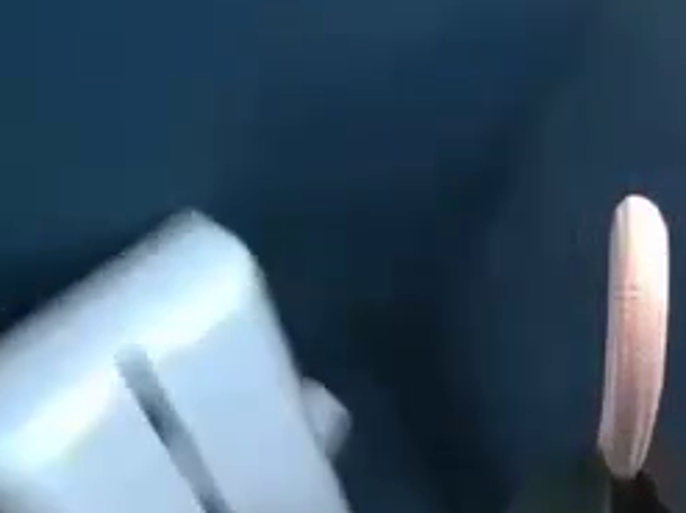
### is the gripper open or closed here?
can't really tell, since only one finger-like strip shows at the right side.

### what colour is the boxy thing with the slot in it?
it's white, with a slight bluish tint.

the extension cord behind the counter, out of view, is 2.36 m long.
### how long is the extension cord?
2.36 m

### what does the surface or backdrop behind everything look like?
it's a plain, dark blue backdrop with some darker shadowy patches.

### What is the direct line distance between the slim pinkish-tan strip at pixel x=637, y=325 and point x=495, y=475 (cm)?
29.3cm.

